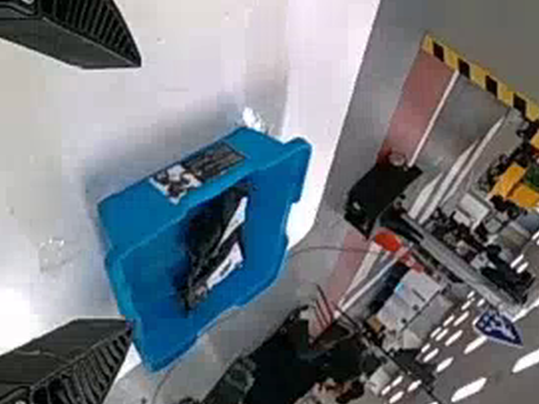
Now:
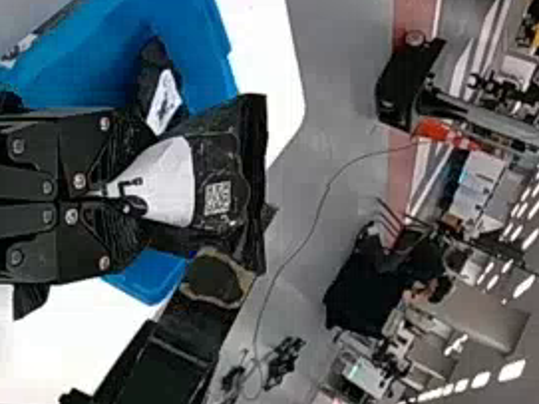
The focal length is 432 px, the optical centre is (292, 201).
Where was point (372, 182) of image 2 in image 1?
[319, 271]
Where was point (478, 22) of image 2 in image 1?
[452, 159]
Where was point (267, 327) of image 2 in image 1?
[173, 383]
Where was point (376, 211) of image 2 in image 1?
[313, 297]
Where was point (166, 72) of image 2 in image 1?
[245, 197]
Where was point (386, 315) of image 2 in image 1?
[291, 403]
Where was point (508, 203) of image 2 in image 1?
[431, 324]
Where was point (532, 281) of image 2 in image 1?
out of view
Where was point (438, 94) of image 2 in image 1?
[402, 214]
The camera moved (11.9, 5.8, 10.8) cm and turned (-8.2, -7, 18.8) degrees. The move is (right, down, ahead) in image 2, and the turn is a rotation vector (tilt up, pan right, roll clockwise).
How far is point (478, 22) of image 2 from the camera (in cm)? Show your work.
Match in image 1: (452, 159)
Lens distortion: small
Corrected for the turn = (452, 159) rotated by (8.2, 7, -18.8) degrees = (486, 29)
Parallax in x = 486 - 478 = 8 px, too small to triangulate
Depth by eye ≈ 503.4 cm
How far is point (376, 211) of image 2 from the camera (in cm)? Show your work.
Match in image 1: (313, 297)
Lens distortion: small
Corrected for the turn = (313, 297) rotated by (8.2, 7, -18.8) degrees = (385, 215)
Parallax in x = 385 - 376 = 9 px, too small to triangulate
Depth by eye ≈ 506.1 cm
